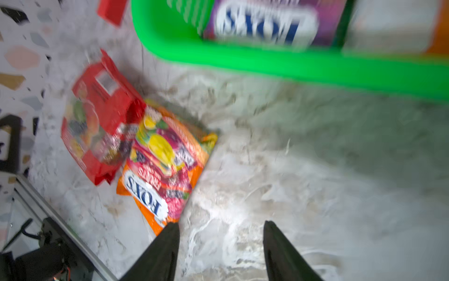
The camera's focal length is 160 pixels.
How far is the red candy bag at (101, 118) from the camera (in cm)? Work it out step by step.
True size ≈ 16.8 cm
Endpoints: (82, 169), (119, 72)
Size in pixels = √((119 − 82)² + (169 − 72)²) = 104 px
Depth = focal length × true size / size in pixels = 160 × 16.8 / 104 = 25.8 cm
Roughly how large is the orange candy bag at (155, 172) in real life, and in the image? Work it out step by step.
True size ≈ 15.3 cm
Endpoints: (139, 208), (181, 121)
Size in pixels = √((181 − 139)² + (208 − 121)²) = 97 px
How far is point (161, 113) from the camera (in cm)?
23.4
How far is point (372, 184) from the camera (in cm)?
15.4
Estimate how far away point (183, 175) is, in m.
0.216
